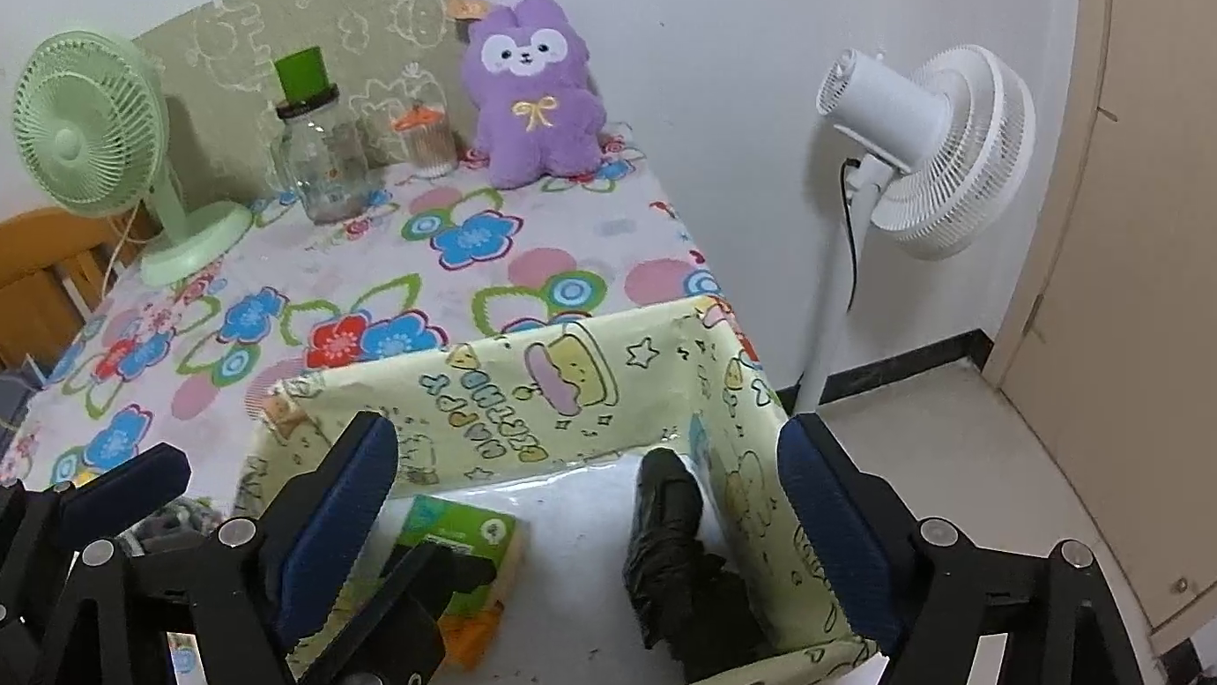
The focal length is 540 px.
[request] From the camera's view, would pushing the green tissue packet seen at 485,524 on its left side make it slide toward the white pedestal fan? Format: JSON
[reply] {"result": "yes"}
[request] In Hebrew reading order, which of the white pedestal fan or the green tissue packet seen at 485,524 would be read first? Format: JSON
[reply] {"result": "the white pedestal fan"}
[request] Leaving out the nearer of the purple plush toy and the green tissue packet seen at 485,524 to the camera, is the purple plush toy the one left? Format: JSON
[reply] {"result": "yes"}
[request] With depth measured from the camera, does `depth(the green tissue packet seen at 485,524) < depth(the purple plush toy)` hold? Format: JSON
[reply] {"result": "yes"}
